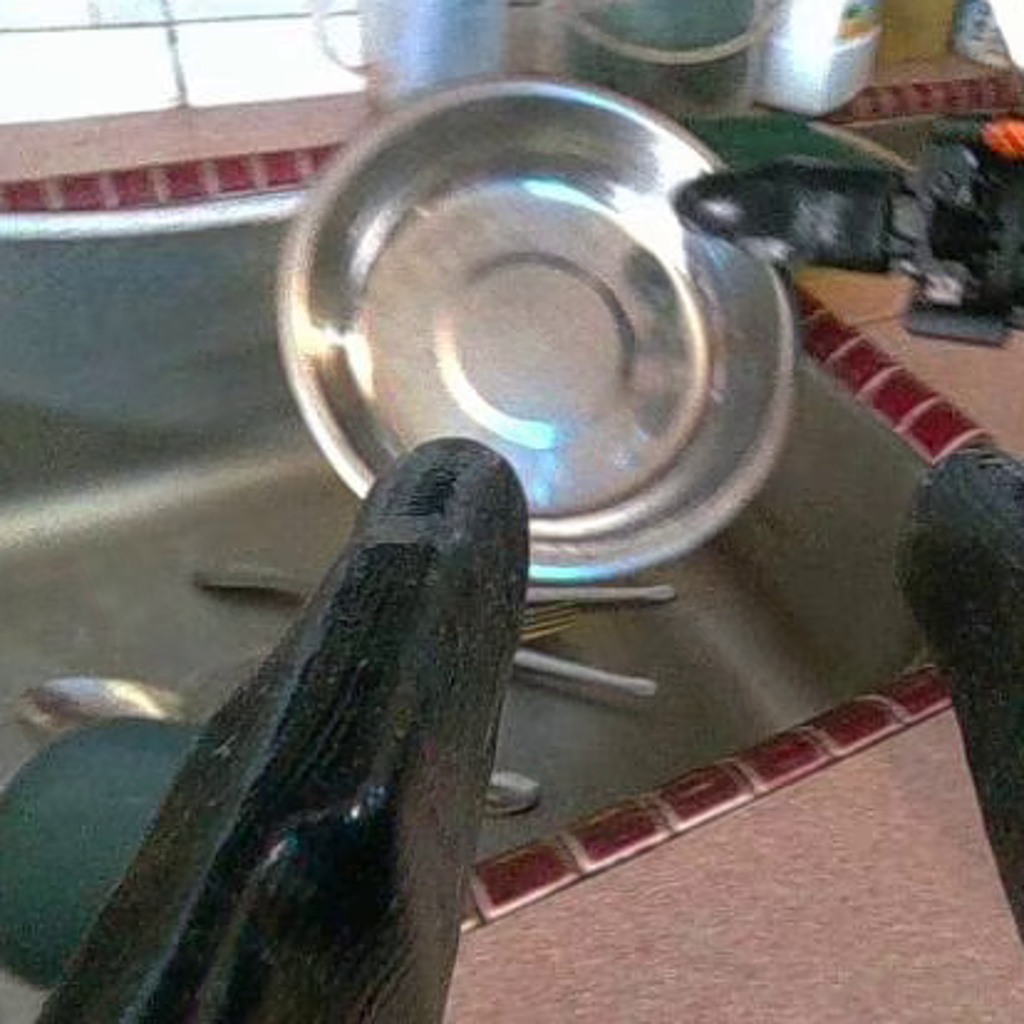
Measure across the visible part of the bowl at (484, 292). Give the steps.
Actual size: about 15.2 cm
Edges: (305, 205), (782, 437)
Size in the image = sqrt((782 - 305)^2 + (437 - 205)^2) = 530 px
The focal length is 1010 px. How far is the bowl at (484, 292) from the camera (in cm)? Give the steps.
Distance = focal length * actual size / size in the image = 1010 * 15.2 / 530 = 29.0 cm
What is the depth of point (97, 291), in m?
0.399
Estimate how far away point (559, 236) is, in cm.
31.7
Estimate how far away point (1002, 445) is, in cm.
30.7
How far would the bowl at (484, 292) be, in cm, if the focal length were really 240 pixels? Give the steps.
Distance = focal length * actual size / size in the image = 240 * 15.2 / 530 = 6.9 cm
